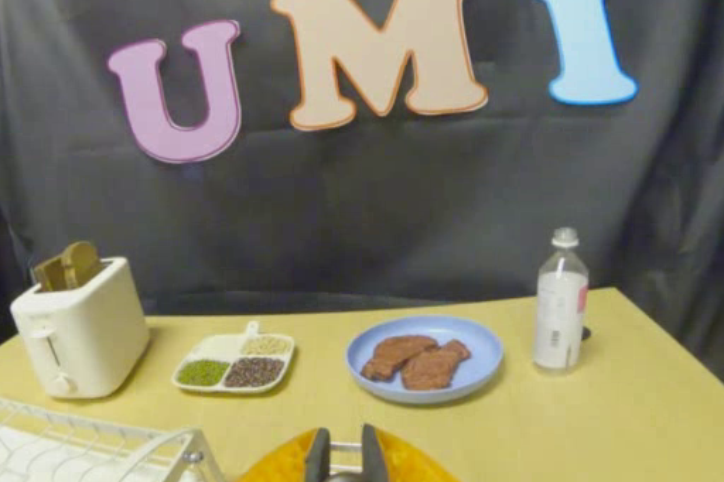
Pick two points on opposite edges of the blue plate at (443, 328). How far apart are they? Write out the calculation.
Physical span ~ 20.3 cm
Edge pixels: (347, 360), (501, 360)
Span in pixels = 501 - 347 = 154 px
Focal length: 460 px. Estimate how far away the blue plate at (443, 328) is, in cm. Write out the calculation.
Depth = focal length * physical span / span in pixels = 460 * 20.3 / 154 = 60.6 cm
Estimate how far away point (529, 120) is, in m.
0.762
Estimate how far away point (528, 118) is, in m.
0.761
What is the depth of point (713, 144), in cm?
68.9
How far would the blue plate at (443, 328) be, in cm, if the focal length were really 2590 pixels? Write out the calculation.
Depth = focal length * physical span / span in pixels = 2590 * 20.3 / 154 = 341.4 cm
